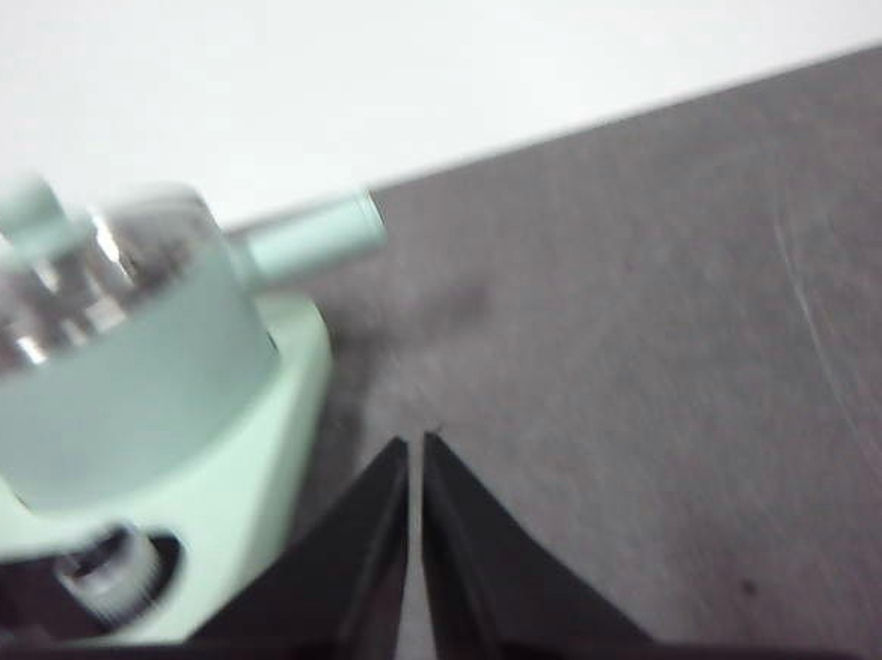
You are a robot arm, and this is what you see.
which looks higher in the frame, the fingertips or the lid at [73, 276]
the lid at [73, 276]
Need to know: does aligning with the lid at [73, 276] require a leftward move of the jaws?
yes
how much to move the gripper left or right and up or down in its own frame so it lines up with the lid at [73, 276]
167mm left and 40mm down
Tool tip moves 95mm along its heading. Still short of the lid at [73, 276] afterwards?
yes
